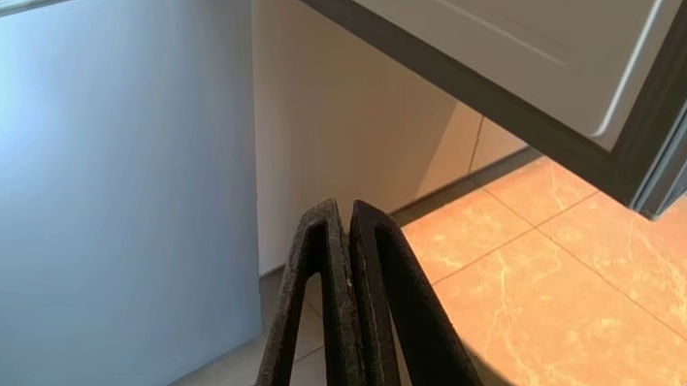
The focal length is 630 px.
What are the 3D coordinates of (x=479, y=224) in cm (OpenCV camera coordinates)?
(31.6, 7.5, 153.1)

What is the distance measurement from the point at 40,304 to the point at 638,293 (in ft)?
3.944

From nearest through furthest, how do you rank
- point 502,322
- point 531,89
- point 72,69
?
point 531,89, point 72,69, point 502,322

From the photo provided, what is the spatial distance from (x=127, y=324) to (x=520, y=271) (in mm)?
868

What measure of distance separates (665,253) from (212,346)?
1051 millimetres

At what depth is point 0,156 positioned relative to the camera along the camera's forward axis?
2.258 ft

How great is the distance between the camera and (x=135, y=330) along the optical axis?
3.224 feet

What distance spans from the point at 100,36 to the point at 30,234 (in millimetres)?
268

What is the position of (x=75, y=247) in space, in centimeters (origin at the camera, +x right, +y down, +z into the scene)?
(-36.3, 7.2, 82.1)

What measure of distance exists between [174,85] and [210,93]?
5.6cm

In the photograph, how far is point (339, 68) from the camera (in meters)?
1.053

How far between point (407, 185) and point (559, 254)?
1.307 feet

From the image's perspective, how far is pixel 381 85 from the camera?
1145mm

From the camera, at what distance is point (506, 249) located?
1.477 m

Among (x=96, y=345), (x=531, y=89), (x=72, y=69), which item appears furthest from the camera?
(x=96, y=345)

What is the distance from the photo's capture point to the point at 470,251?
4.802 feet

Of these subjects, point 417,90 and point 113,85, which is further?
point 417,90

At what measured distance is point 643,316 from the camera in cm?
135.8

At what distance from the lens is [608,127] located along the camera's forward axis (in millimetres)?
401

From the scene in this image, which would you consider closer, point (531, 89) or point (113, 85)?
point (531, 89)

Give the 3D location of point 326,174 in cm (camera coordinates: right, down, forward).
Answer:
(-3.7, -3.6, 118.5)

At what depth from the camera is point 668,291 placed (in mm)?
1415

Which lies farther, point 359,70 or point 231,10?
point 359,70
